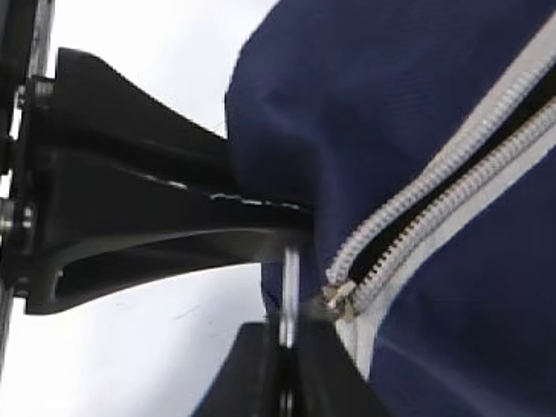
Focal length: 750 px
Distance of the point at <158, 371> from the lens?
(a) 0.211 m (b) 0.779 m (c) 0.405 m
(c) 0.405 m

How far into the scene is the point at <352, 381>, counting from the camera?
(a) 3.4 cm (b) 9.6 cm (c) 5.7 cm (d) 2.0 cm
(b) 9.6 cm

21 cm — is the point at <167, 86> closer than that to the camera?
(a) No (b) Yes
(a) No

